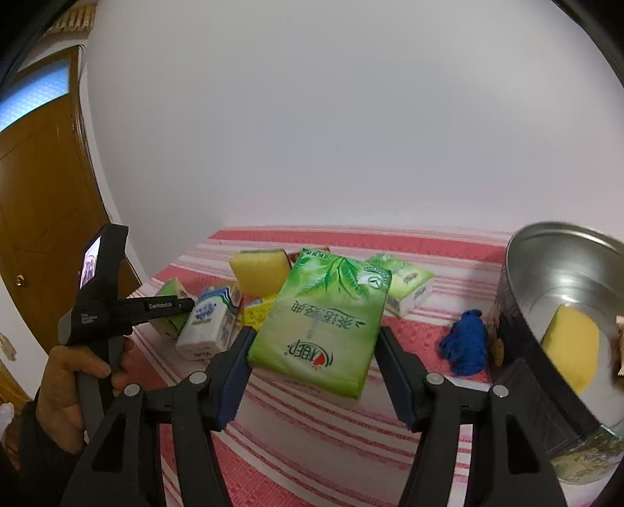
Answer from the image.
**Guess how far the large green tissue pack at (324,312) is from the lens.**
About 107 millimeters

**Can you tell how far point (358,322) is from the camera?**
About 103 millimeters

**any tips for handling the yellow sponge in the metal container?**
reach in from above and squeeze it gently, since it's soft and the container's rim could get in the way.

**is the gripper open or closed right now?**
it's partly open, with its jaws spread apart on either side of something.

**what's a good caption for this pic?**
gripper at work over a striped tablecloth

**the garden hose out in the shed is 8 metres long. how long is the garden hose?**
the garden hose is 8 metres long.

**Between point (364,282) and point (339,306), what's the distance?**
About 19 millimeters

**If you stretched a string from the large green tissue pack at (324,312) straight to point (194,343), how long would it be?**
About 177 millimeters

